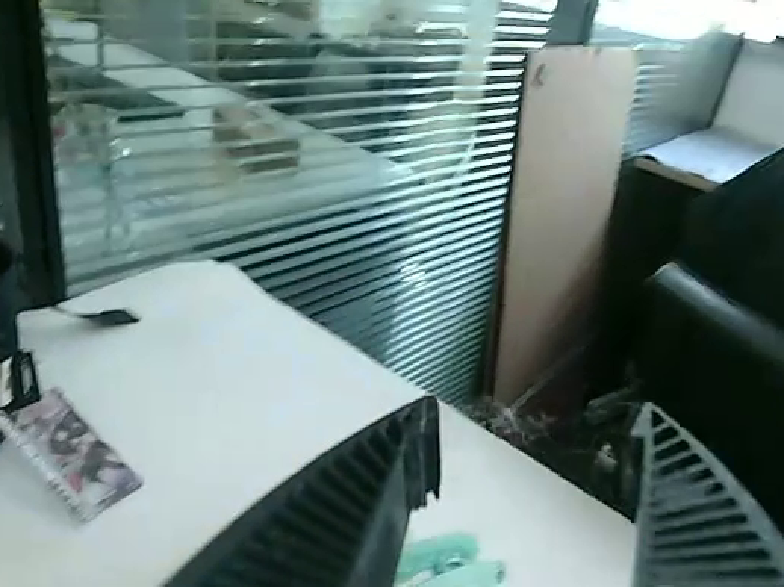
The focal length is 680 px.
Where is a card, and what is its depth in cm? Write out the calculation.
Position in the image: (61, 450)
Edge pixels: (25, 406), (113, 504)
Size in pixels = √((113 - 25)² + (504 - 406)²) = 132 px
True size ≈ 9.4 cm
Depth = focal length × true size / size in pixels = 680 × 9.4 / 132 = 48.4 cm
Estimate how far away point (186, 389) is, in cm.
60.0
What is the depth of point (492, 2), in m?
1.077
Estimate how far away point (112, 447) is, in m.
0.528
